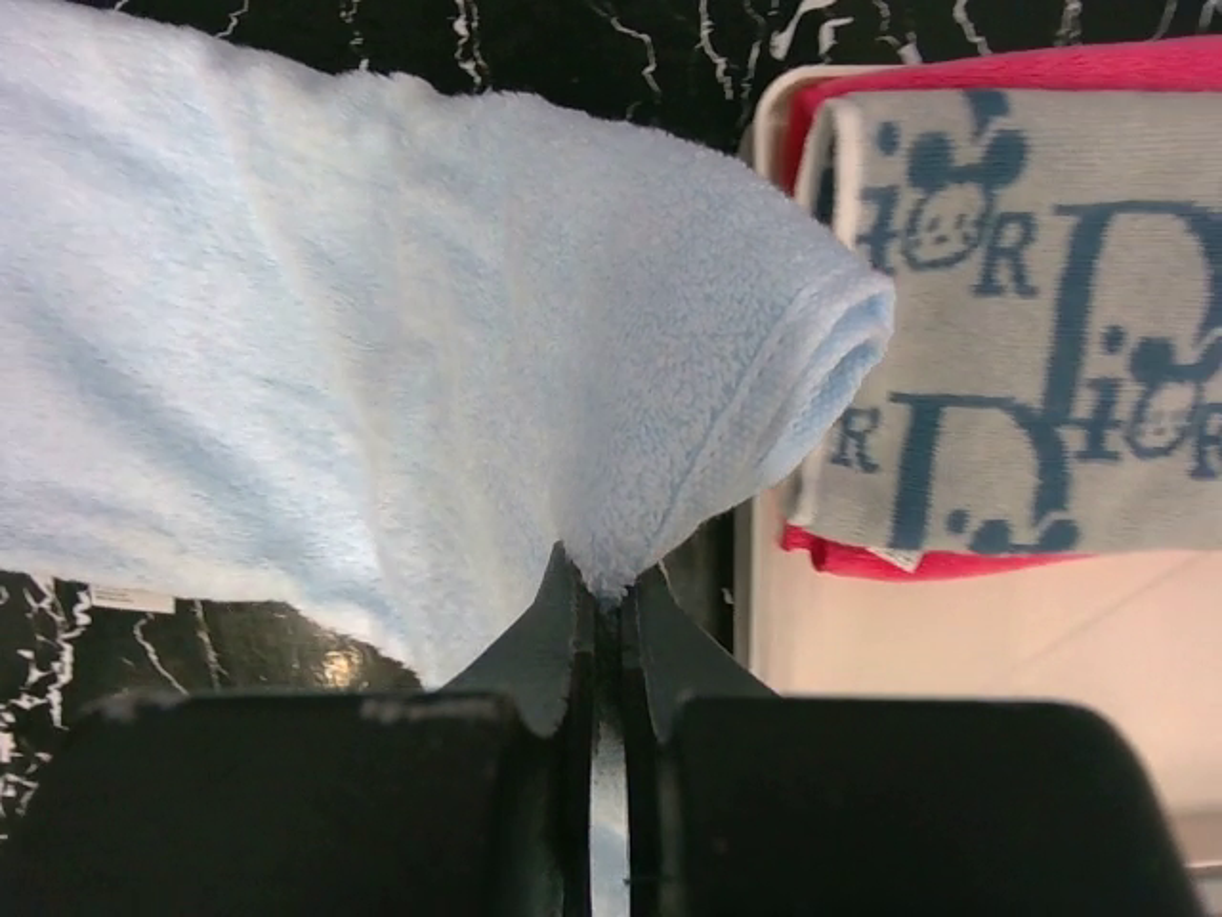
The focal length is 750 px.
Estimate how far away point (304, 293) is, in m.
0.231
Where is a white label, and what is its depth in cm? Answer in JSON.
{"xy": [125, 600], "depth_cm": 28.2}
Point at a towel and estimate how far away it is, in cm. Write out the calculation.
Position in the image: (1037, 415)
Edge pixels: (1015, 92), (1015, 553)
Apparent size = 553 - 92 = 461 px
Real size ≈ 12.7 cm
Distance = focal length × real size / apparent size = 750 × 12.7 / 461 = 20.7 cm
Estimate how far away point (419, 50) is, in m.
0.243
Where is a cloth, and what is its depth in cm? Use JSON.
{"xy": [1180, 65], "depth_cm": 19.8}
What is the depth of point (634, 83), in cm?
25.1
